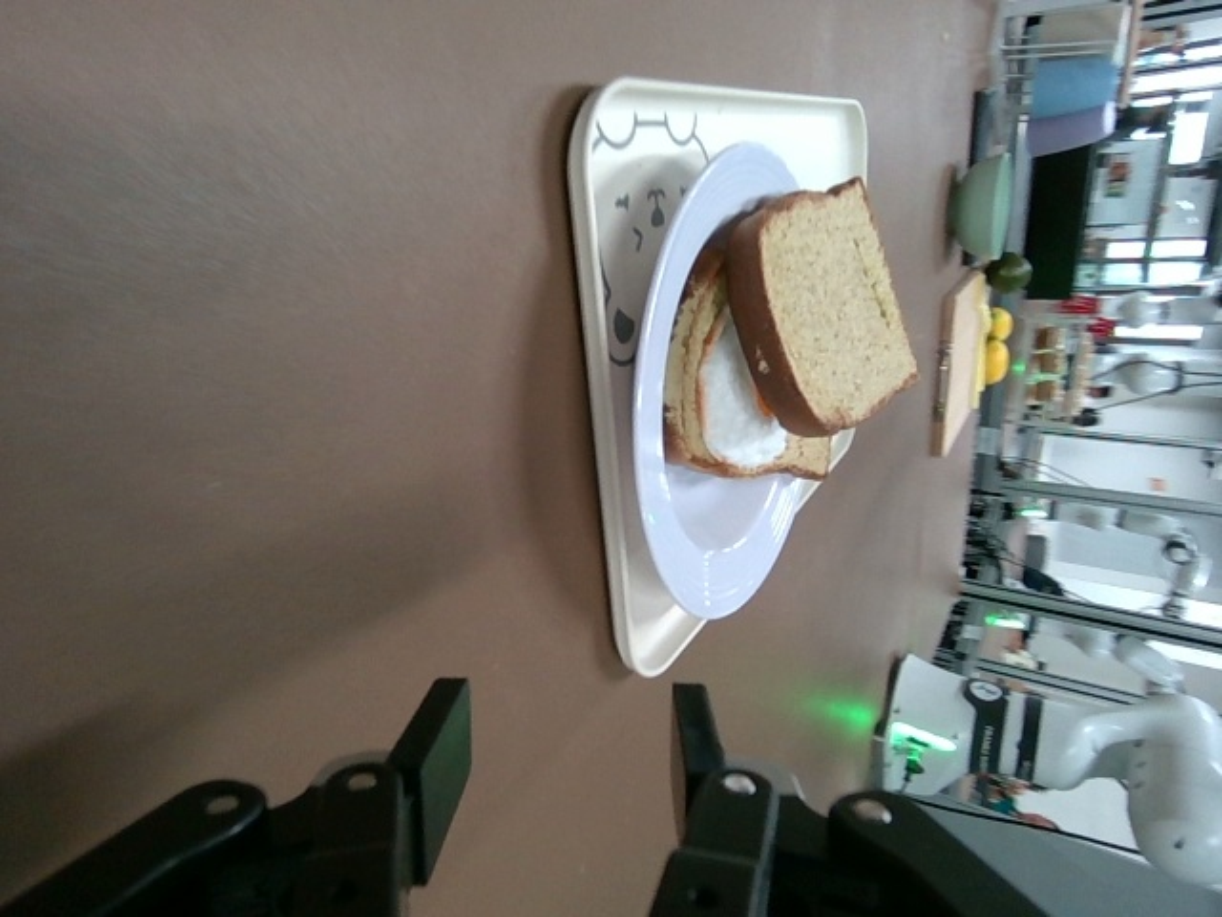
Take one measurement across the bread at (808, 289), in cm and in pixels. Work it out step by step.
Real size ≈ 10.6 cm
Edges: (783, 198), (848, 426)
Size in the image = √((848 − 783)² + (426 − 198)²) = 237 px
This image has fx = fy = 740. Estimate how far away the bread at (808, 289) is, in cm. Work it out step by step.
Depth = focal length × real size / size in the image = 740 × 10.6 / 237 = 33.1 cm
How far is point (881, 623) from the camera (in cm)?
90.3
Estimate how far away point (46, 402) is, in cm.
14.6
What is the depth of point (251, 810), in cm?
10.7
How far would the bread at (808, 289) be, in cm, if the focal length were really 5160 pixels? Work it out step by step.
Depth = focal length × real size / size in the image = 5160 × 10.6 / 237 = 230.8 cm
